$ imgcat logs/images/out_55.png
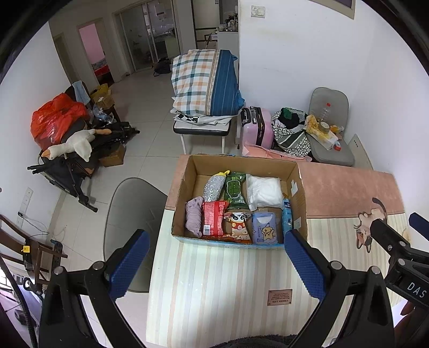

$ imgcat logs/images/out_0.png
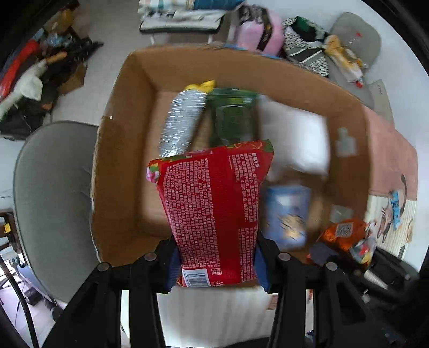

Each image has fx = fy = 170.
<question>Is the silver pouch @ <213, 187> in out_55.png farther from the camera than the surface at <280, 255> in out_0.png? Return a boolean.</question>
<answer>True</answer>
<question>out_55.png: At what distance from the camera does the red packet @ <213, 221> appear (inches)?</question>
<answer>Approx. 17.3 in</answer>
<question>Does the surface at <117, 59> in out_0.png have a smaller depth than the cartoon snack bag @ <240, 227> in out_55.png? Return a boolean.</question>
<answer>False</answer>
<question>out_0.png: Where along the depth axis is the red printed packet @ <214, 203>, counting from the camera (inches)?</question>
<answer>Approx. 3.5 in</answer>
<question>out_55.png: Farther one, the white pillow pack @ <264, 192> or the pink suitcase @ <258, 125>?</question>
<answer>The pink suitcase</answer>
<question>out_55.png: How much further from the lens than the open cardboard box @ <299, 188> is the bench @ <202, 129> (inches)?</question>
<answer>Approx. 28.1 in</answer>
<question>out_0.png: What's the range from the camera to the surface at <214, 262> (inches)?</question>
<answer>Approx. 3.7 in</answer>
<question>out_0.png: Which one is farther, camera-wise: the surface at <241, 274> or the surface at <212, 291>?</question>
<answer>The surface at <212, 291></answer>
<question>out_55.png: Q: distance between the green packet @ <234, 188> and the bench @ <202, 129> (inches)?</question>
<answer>Approx. 30.7 in</answer>
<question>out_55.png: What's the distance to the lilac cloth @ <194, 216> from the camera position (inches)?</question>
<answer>Approx. 17.6 in</answer>
